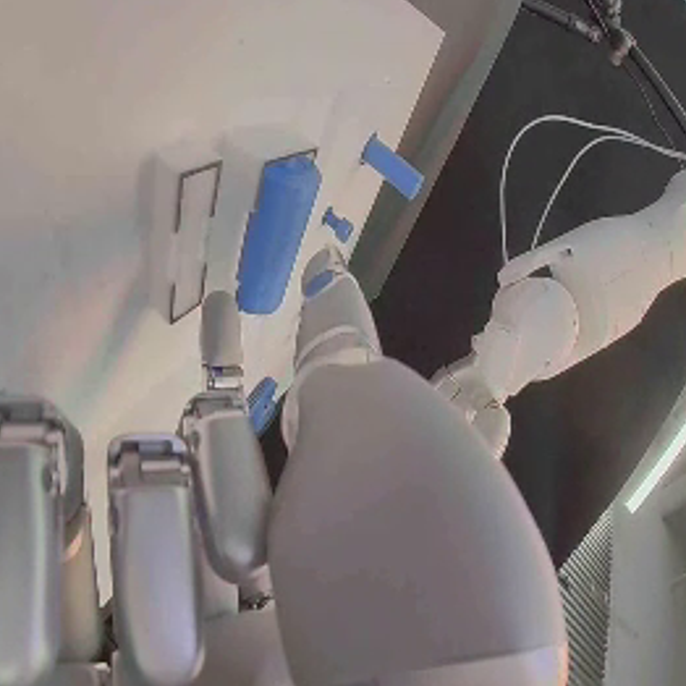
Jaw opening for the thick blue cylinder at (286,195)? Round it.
2 cm.

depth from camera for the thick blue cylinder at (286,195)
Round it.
13 cm.

